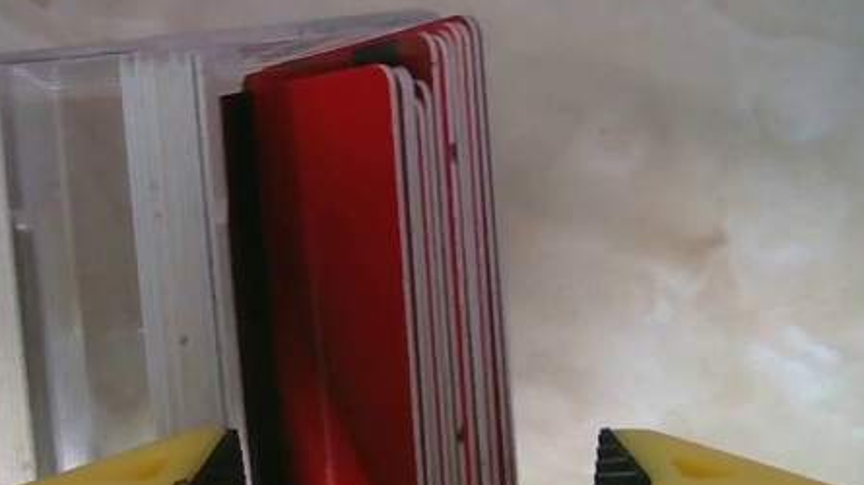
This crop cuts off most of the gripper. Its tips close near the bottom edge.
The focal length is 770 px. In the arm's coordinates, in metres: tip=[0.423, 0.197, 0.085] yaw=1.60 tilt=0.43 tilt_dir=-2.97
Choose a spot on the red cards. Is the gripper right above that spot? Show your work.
Red cards: pixel (352, 326)
Going straight down, the gripper lands at: (422, 467)
Error right in the picture ≈ -0.008 m
Error up in the picture ≈ 0.017 m
Picture right, in the arm's axes = (cos(yaw), sin(yaw)) = (cos(1.60), sin(1.60)) = (-0.029, 1.000)
Picture up, in the arm's axes = (-sin(yaw), cos(yaw)) = (-1.000, -0.029)
Move = error right * picture right + error up * picture up = -0.008 * (-0.029, 1.000) + 0.017 * (-1.000, -0.029) = (-0.017, -0.008) m
Goal = tip + move = (0.423, 0.197) + (-0.017, -0.008) = (0.406, 0.189) m
Distance to move = sqrt((-0.017)^2 + (-0.008)^2) = 0.019 m
Lined up (within 0.02 m)? 0.019 < 0.02, so yes
